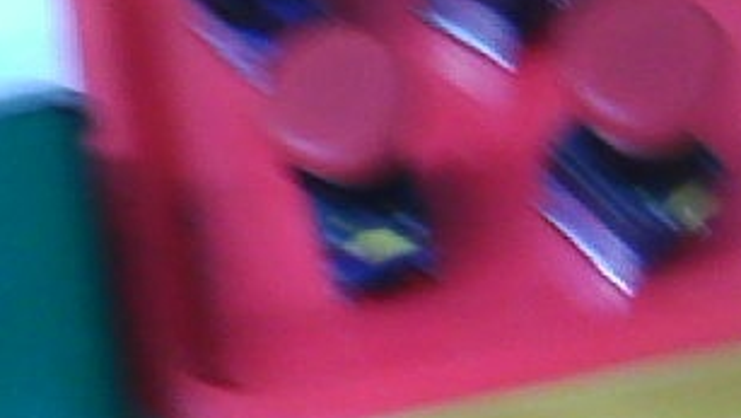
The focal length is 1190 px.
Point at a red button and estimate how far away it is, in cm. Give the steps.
Location: (336, 107)
Endpoints: (318, 175), (363, 32)
Size in the image = sqrt((363 - 318)**2 + (175 - 32)**2) = 150 px
Real size ~ 3.6 cm
Distance = focal length * real size / size in the image = 1190 * 3.6 / 150 = 28.6 cm
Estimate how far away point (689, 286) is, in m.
0.33
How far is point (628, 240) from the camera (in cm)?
30.4
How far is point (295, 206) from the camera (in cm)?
35.0
